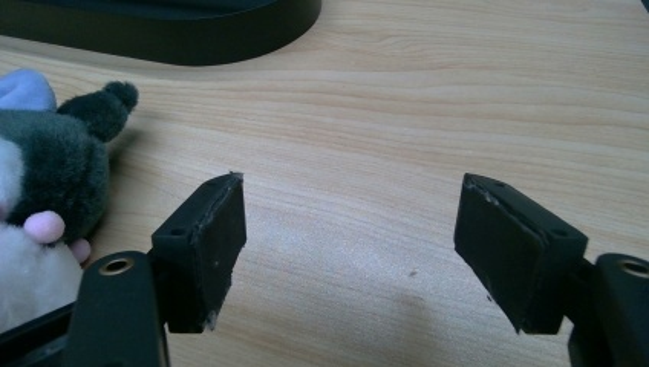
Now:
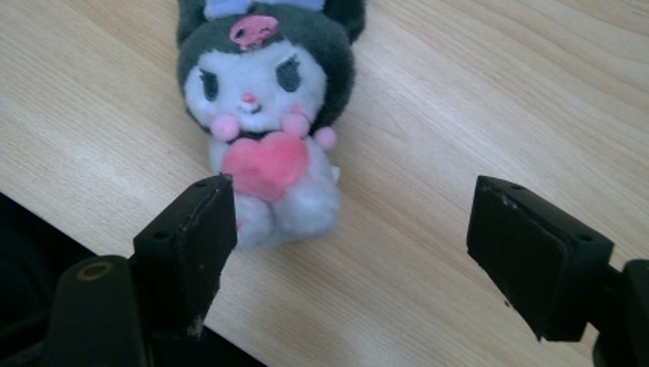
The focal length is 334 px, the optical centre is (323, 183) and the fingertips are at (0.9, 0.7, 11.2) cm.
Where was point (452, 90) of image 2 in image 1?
[258, 159]
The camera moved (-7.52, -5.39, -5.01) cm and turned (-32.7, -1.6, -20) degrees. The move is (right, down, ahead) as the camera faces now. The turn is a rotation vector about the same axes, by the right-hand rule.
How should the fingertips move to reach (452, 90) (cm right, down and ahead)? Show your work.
Match in image 1: (258, 159)
Lens distortion: small
With the camera's turn undone = (258, 159) rotated by (32.7, 1.6, 20) degrees = (307, -89)
Shift in y = -89 - 90 = -179 px
Pixels from centre = -89 - 183 = -272 px
Depth = (focal length × move down - pixels from centre × move ahead) / shift = (334 × (-5.39) - (-272) × (-5.01)) / (-179) = (-1800.26 - 1362.72) / (-179) = -3162.98 / (-179) = 17.7 cm
Right of the camera = (x - centre x) × depth / focal length = (452 - 323) × 17.7 / 334 = 6.8 cm
Down from the camera = (y - centre y) × depth / focal length = (90 - 183) × 17.7 / 334 = -4.9 cm
From the fingertips = (right, down, depth) - fingertips = (6.8, -4.9, 17.7) - (0.9, 0.7, 11.2) = (5.9, -5.6, 6.5) cm
Would the fingertips close on that exact spot? no
